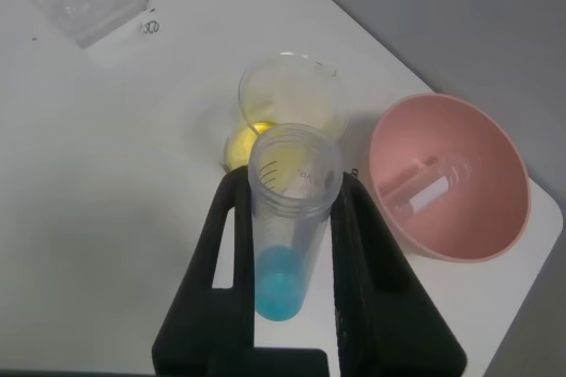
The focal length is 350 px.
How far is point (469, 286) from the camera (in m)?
0.347
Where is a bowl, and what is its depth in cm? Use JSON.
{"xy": [432, 127], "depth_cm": 33.6}
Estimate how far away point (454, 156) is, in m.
0.343
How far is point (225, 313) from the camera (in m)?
0.075
